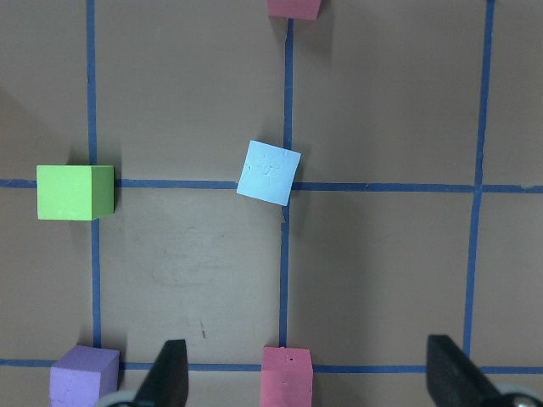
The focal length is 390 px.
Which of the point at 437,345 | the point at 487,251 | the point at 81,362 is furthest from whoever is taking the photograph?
the point at 487,251

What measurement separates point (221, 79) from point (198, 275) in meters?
0.245

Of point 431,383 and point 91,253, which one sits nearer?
point 431,383

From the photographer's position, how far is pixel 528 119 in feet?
1.586

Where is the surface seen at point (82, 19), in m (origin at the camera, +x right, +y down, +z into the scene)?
(-0.228, -0.223, 0.469)

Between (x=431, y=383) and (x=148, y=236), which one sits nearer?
(x=431, y=383)

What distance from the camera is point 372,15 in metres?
0.471

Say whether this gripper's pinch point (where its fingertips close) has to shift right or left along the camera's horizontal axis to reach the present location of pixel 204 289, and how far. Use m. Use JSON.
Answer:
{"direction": "left", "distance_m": 0.100}

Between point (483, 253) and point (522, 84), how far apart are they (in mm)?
213

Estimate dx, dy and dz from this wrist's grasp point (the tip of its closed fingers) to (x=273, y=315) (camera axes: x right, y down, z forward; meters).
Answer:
(-0.013, 0.084, 0.342)

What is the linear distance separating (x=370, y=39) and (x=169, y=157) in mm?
283

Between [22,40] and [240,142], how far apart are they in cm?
28.9

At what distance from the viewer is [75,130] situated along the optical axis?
48.0 cm

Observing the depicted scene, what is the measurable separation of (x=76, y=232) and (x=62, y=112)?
0.149 meters

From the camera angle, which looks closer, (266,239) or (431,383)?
(431,383)

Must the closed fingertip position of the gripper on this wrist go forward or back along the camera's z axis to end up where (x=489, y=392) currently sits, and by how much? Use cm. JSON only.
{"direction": "back", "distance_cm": 5.0}

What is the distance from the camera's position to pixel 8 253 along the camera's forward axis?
49.3 cm

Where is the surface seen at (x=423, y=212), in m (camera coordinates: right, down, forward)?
(0.188, 0.009, 0.492)

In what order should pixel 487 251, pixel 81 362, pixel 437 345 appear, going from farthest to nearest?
pixel 487 251
pixel 81 362
pixel 437 345

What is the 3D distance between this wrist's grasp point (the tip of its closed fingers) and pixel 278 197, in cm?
27.8

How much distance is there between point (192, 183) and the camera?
48.7 cm

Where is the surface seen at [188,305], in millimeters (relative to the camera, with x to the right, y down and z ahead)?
(-108, 128, 500)

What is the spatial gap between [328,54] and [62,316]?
18.40 inches

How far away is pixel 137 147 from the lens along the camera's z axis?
48.3 centimetres

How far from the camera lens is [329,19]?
47.1cm

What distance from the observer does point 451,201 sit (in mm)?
491

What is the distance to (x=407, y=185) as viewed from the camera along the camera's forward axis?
0.489 metres
